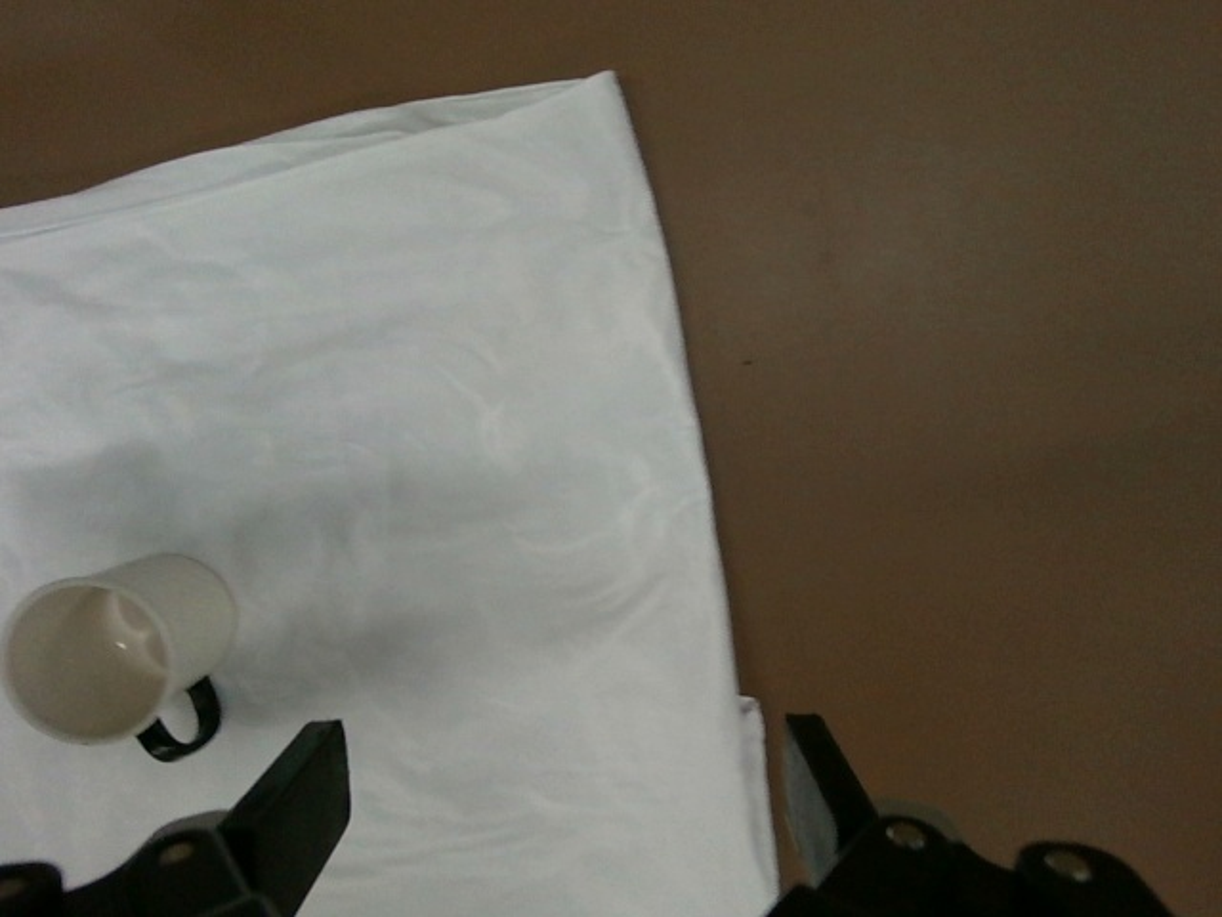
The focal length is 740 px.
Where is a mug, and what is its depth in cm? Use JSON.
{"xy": [107, 648], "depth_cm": 47.1}
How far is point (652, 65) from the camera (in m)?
0.458
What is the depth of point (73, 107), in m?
0.462
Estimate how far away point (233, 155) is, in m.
0.460
